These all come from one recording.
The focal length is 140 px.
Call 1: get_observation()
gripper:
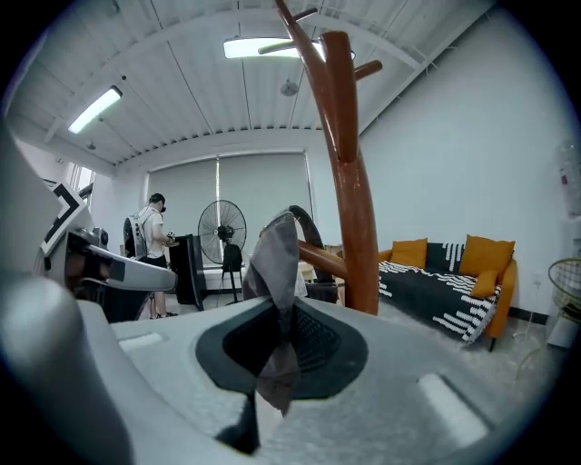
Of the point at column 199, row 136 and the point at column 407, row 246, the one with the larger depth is the point at column 199, row 136.
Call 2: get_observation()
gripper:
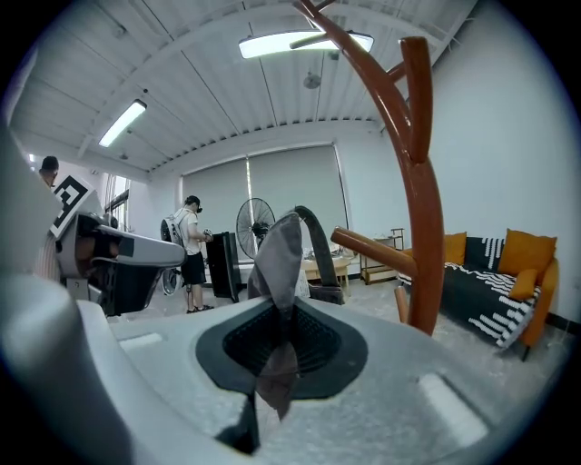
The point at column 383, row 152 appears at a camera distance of 6.7 ft.
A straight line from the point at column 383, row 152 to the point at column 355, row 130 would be 2.2 ft long.
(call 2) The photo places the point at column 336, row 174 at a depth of 7.7 ft.
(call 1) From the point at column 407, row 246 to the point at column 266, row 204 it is 7.5 ft.
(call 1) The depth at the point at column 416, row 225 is 4.6 ft.
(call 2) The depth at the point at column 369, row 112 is 5.8 ft.
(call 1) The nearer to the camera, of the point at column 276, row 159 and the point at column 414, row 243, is the point at column 414, row 243.
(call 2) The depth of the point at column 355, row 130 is 6.8 ft.
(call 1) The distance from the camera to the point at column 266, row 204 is 8.0 ft.
